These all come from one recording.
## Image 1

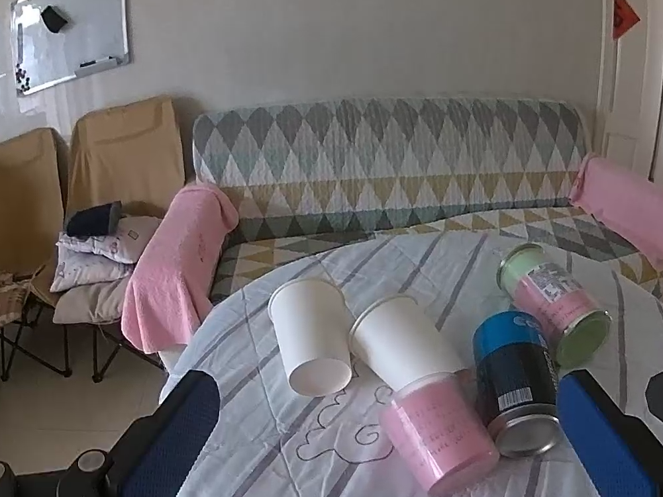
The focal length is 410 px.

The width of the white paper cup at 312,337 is 6.5 cm.
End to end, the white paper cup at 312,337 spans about 10.3 cm.
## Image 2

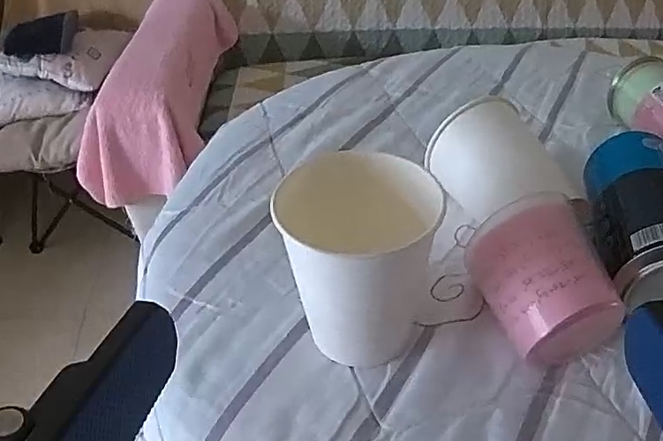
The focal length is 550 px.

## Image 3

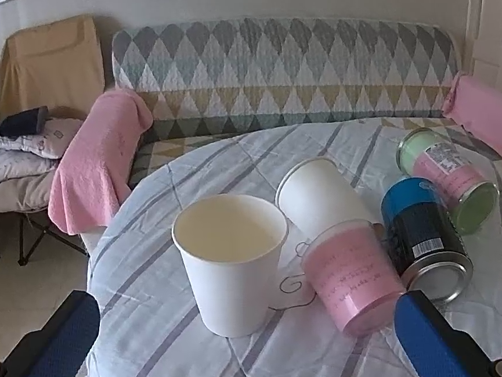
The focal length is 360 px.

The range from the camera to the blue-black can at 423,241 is 24.7 cm.
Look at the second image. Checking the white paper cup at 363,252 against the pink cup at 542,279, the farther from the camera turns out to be the pink cup.
